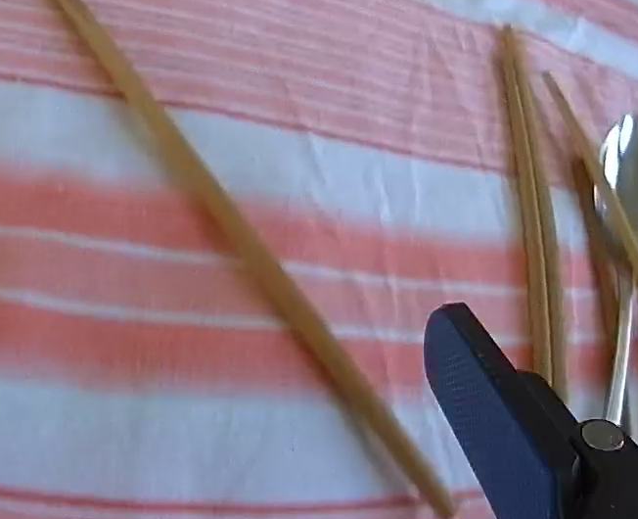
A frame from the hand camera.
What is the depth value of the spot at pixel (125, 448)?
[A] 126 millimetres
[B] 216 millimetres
A
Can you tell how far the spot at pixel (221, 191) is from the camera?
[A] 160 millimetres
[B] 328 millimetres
A
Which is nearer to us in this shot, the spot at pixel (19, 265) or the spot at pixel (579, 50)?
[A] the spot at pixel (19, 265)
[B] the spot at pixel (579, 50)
A
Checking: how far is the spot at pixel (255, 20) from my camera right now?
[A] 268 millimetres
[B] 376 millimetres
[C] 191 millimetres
C
